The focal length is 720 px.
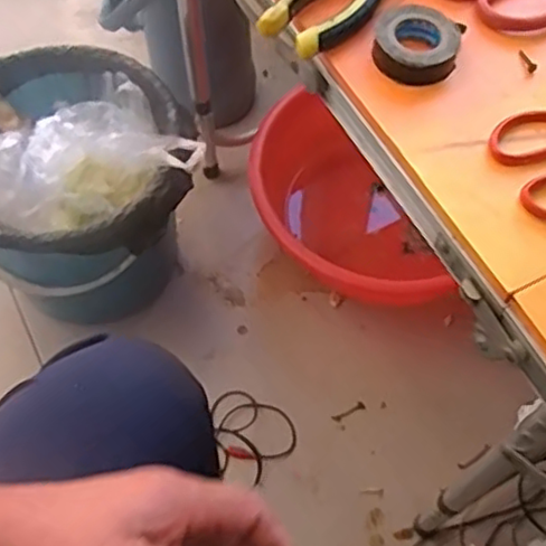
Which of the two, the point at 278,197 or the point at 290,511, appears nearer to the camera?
the point at 290,511

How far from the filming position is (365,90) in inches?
18.13

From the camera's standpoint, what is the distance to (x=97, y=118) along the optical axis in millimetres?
831

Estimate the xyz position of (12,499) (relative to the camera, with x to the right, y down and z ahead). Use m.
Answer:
(-0.111, 0.097, 0.314)

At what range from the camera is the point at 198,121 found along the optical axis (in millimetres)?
973

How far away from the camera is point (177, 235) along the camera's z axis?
1.06 meters

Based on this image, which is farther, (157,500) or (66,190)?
(66,190)

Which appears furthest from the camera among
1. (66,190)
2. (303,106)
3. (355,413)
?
(303,106)

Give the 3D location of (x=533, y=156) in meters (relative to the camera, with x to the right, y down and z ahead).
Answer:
(0.158, -0.071, 0.427)

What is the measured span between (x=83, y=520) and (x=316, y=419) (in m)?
0.63

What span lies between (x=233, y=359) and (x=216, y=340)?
3.5cm

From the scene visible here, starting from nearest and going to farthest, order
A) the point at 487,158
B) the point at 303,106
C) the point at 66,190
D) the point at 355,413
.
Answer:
the point at 487,158 < the point at 66,190 < the point at 355,413 < the point at 303,106

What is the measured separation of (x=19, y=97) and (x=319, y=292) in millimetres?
452

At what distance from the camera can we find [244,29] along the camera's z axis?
103.1 cm

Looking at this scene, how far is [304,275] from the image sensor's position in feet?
3.32

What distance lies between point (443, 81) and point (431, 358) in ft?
1.78

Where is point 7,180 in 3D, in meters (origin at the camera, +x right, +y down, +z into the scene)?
(-0.291, -0.101, 0.820)

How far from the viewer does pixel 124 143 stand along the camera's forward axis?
80.1cm

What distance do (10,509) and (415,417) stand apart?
656 millimetres

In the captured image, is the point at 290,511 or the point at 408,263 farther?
the point at 408,263

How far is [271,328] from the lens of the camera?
0.98 metres

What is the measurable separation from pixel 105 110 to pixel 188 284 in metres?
0.26

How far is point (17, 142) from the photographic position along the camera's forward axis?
0.81 metres
